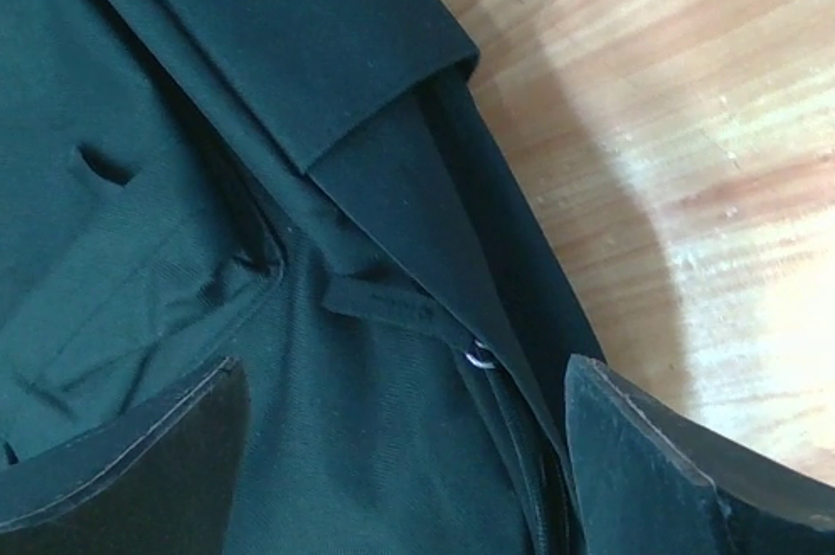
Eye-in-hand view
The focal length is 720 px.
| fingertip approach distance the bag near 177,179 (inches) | 3.0 |
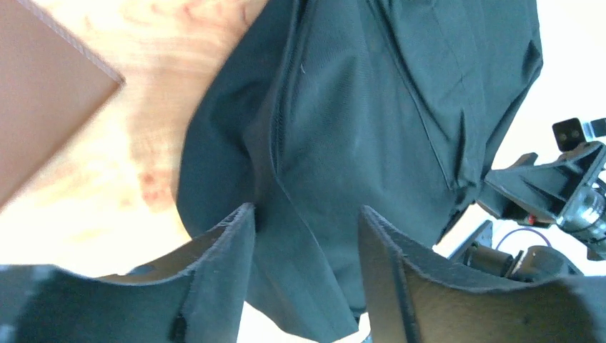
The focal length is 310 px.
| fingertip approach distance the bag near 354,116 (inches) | 3.2 |
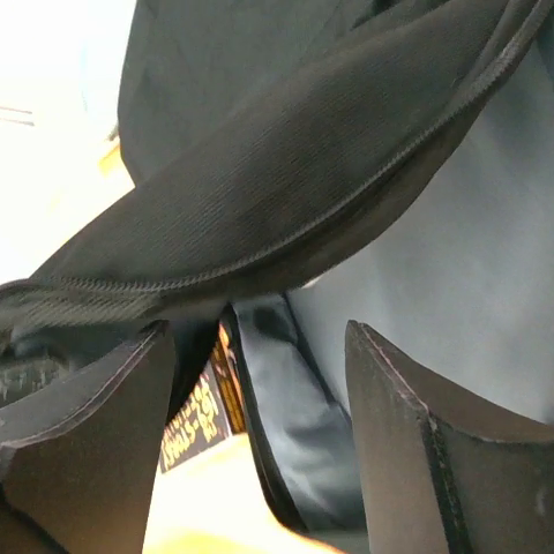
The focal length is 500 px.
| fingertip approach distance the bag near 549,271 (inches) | 1.8 |
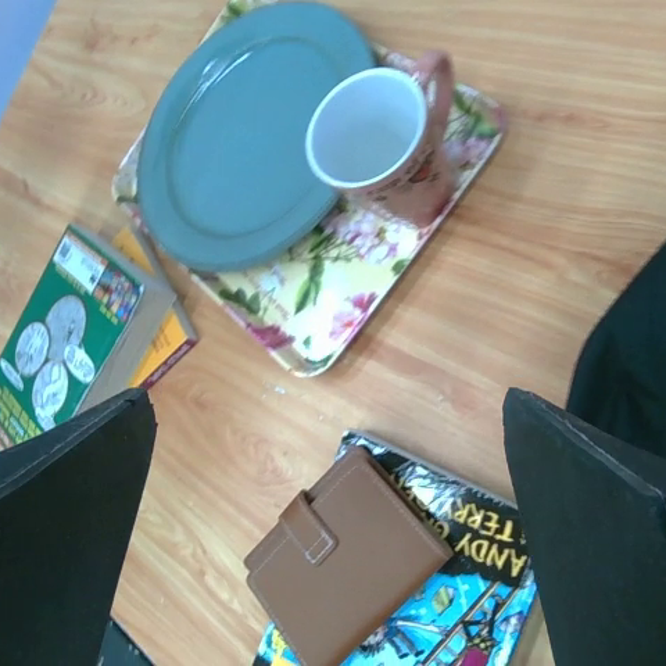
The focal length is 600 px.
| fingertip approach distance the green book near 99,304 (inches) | 9.0 |
